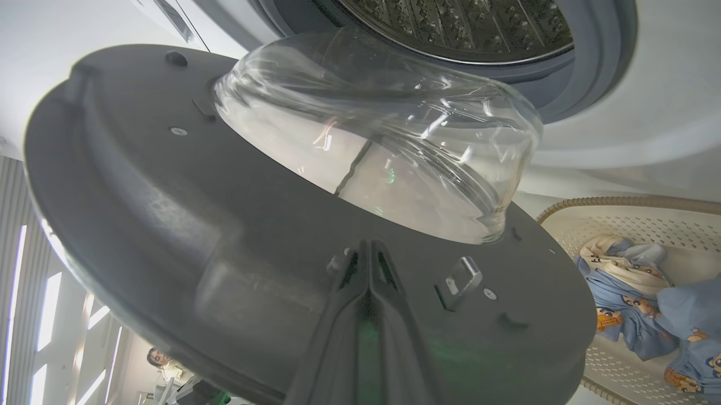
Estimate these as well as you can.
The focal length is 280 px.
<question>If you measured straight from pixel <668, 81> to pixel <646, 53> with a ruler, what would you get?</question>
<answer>Roughly 29 mm.</answer>
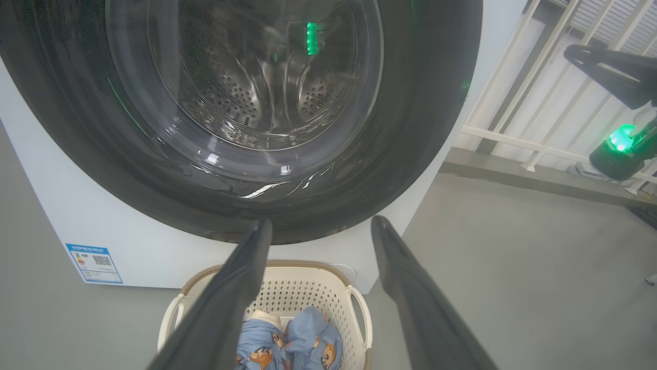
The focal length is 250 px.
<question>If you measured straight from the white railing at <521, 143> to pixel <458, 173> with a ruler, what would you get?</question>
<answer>Roughly 360 mm.</answer>
